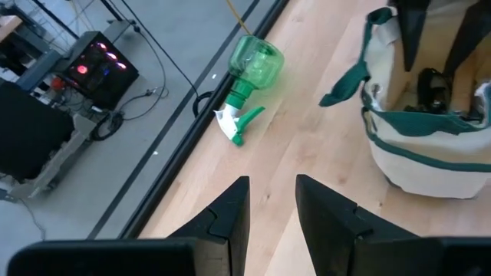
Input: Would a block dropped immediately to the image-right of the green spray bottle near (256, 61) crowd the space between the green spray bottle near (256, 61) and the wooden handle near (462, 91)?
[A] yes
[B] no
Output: A
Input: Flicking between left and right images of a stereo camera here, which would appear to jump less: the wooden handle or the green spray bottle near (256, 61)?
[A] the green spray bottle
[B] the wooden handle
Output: A
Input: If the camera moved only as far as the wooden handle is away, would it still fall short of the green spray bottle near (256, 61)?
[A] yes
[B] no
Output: A
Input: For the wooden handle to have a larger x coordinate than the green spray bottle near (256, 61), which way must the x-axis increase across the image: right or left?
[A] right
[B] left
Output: A
